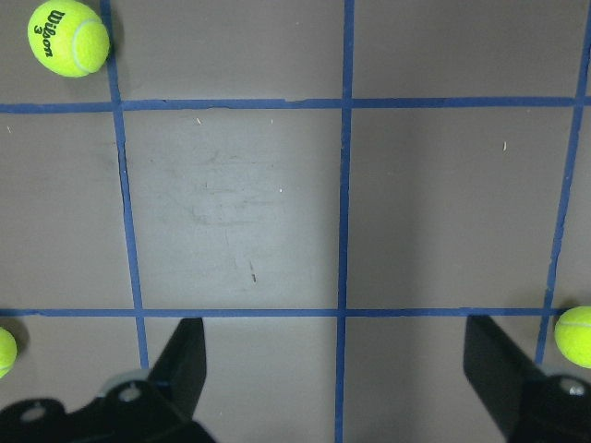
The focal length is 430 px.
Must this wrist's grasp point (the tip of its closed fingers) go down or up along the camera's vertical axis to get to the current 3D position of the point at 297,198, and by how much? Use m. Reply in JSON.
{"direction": "up", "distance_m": 0.062}

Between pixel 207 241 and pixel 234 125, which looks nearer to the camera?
pixel 234 125

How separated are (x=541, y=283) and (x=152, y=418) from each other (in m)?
0.512

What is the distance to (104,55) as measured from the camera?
0.411 metres

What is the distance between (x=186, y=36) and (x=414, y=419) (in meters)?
0.520

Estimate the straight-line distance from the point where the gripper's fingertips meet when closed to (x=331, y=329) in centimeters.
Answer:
36.8

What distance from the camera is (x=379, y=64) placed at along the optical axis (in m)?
0.436

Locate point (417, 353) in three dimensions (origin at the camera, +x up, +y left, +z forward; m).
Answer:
(-0.162, -0.139, 0.523)

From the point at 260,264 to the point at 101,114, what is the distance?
23.3cm

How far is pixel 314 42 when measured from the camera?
1.416 feet

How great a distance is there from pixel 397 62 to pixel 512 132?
14.3 centimetres

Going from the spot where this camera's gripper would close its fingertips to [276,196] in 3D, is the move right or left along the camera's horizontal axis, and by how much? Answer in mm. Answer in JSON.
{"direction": "left", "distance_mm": 40}

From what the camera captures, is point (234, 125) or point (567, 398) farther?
point (234, 125)

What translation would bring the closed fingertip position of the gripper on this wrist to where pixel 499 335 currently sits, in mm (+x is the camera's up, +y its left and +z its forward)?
(5, -46, -33)

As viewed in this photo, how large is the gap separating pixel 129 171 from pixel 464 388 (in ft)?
1.552

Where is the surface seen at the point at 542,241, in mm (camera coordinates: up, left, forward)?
(-24, -269, 484)

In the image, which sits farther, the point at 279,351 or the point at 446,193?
the point at 279,351

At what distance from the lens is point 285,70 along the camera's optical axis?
1.439ft

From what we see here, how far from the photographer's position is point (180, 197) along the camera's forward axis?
1.557ft

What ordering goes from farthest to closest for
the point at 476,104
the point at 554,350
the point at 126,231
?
the point at 554,350 > the point at 126,231 > the point at 476,104

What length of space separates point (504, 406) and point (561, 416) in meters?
0.028

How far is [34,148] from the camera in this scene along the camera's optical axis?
46.1 cm

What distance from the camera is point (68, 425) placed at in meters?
0.096

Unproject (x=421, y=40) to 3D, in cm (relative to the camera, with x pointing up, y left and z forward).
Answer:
(17.9, -11.8, 43.0)

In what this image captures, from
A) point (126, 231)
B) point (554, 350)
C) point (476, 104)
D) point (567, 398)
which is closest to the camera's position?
point (567, 398)

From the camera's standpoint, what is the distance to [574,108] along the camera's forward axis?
44.6cm

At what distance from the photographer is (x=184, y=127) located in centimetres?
45.4
